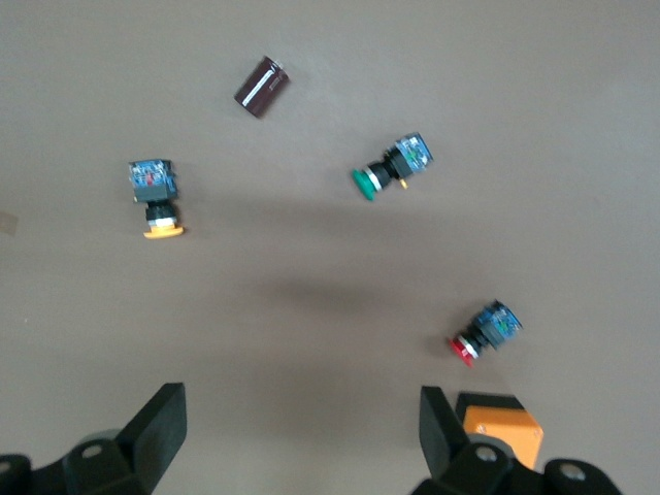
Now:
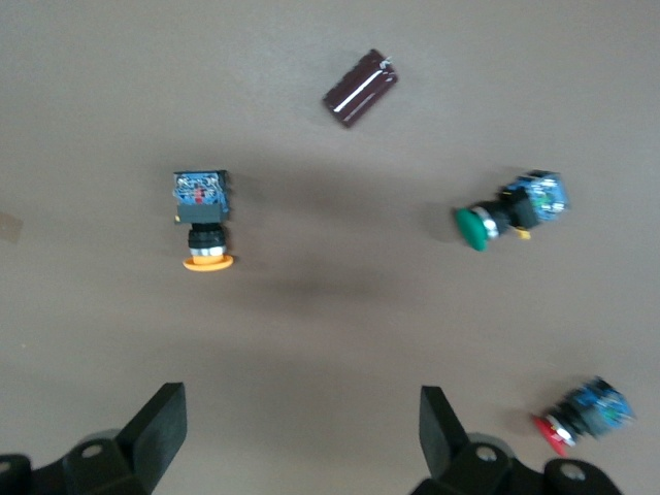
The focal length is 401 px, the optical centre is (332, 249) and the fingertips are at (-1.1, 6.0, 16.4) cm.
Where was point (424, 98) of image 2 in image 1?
[314, 89]
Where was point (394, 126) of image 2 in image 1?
[294, 113]
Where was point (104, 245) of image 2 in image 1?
[82, 228]
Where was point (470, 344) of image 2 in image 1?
[386, 284]
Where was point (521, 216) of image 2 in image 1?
[399, 169]
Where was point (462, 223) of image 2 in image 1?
[357, 181]
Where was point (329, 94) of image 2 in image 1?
[238, 93]
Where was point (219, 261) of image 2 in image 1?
[171, 228]
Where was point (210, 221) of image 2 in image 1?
[160, 198]
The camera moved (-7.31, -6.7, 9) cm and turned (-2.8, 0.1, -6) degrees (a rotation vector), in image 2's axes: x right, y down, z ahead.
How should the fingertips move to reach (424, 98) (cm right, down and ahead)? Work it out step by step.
Match in image 1: (314, 89)
Lens distortion: small
With the camera's turn undone = (314, 89) rotated by (2.8, -0.1, 6) degrees = (331, 65)
Disparity in x = 331 − 424 = -93 px
Pixels from centre = 331 − 332 = -1 px
Depth = (focal length × move right − pixels from centre × move ahead) ÷ disparity = (401 × (-7.31) − (-1) × 9) ÷ (-93) = (-2931.31 − (-9)) ÷ (-93) = -2922.31 ÷ (-93) = 31.4 cm
Right of the camera = (x − centre x) × depth ÷ focal length = (424 − 332) × 31.4 ÷ 401 = 7.2 cm
Down from the camera = (y − centre y) × depth ÷ focal length = (98 − 249) × 31.4 ÷ 401 = -11.8 cm
From the fingertips = (right, down, depth) − fingertips = (7.2, -11.8, 31.4) − (-1.1, 6.0, 16.4) = (8.3, -17.8, 15.0) cm
If I closed now, would that point be between the fingertips? no
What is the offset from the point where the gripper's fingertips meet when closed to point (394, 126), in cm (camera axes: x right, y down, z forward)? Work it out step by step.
Match in image 1: (294, 113)
Lens distortion: small
With the camera's turn undone = (294, 113) rotated by (2.8, -0.1, 6) degrees = (308, 87)
Disparity in x = 308 − 394 = -86 px
Pixels from centre = 308 − 332 = -24 px
Depth = (focal length × move right − pixels from centre × move ahead) ÷ disparity = (401 × (-7.31) − (-24) × 9) ÷ (-86) = (-2931.31 − (-216)) ÷ (-86) = -2715.31 ÷ (-86) = 31.6 cm
Right of the camera = (x − centre x) × depth ÷ focal length = (394 − 332) × 31.6 ÷ 401 = 4.9 cm
Down from the camera = (y − centre y) × depth ÷ focal length = (126 − 249) × 31.6 ÷ 401 = -9.7 cm
From the fingertips = (right, down, depth) − fingertips = (4.9, -9.7, 31.6) − (-1.1, 6.0, 16.4) = (6.0, -15.7, 15.2) cm
If I closed now, would that point be between the fingertips? no
